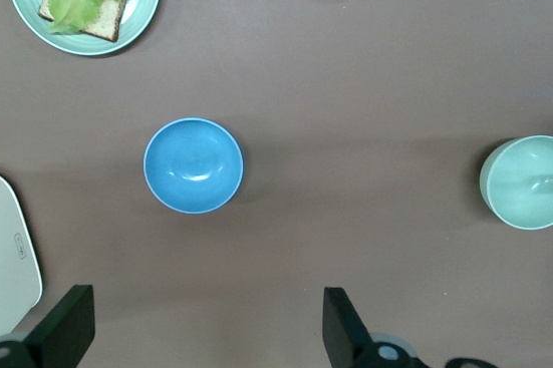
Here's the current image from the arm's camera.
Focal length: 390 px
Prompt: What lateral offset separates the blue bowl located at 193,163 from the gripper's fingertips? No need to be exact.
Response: 5 cm left

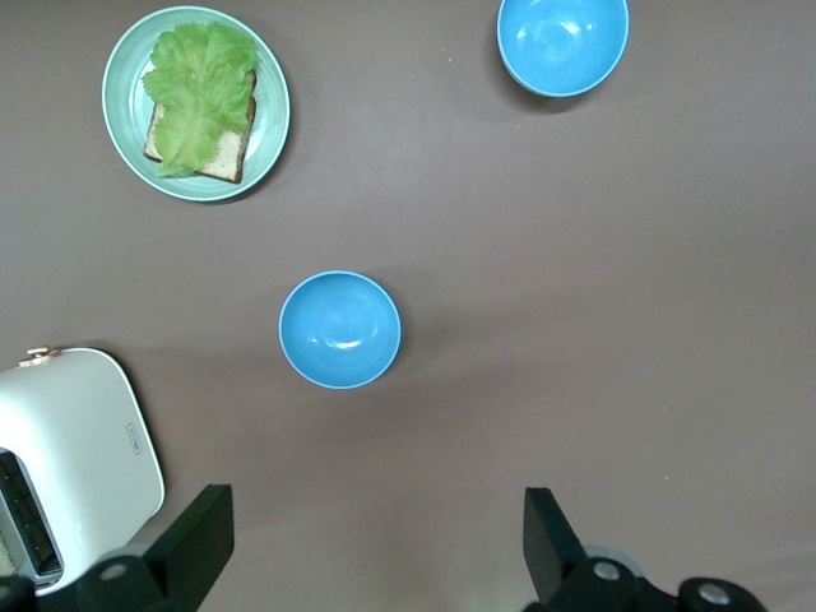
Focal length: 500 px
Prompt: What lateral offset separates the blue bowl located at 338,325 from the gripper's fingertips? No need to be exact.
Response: 8 cm left

